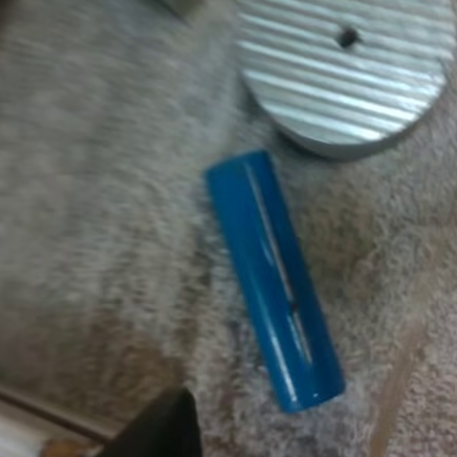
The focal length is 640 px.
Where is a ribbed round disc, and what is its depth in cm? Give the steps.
Location: (347, 49)
Opposite edges: (241, 63), (451, 63)
Apparent size = 451 − 241 = 210 px
Real size ≈ 4.7 cm
Distance from the camera = focal length × real size / apparent size = 640 × 4.7 / 210 = 14.3 cm
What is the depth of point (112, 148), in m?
0.17
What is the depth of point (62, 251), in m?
0.17
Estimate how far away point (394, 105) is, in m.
0.14
